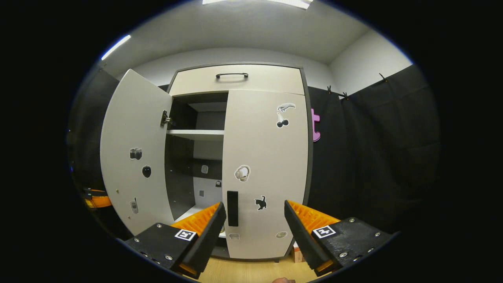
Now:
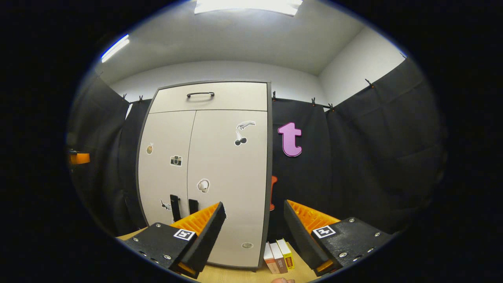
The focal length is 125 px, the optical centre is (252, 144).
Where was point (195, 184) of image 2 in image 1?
[232, 172]
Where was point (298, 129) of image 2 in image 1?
[316, 115]
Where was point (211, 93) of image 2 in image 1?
[245, 74]
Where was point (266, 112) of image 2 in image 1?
[303, 96]
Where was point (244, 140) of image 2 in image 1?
[286, 122]
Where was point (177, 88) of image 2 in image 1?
[201, 69]
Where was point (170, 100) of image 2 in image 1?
[195, 81]
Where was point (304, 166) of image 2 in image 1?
[322, 151]
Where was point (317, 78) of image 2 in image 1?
[328, 66]
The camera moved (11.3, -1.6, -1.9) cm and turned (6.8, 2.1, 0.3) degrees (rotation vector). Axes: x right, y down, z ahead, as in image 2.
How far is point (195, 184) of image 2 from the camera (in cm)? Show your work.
Match in image 1: (232, 172)
Lens distortion: too large to triangulate
Depth by eye ≈ 35.1 cm
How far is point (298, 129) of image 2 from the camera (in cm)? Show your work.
Match in image 1: (316, 115)
Lens distortion: too large to triangulate
Depth by eye ≈ 87.6 cm
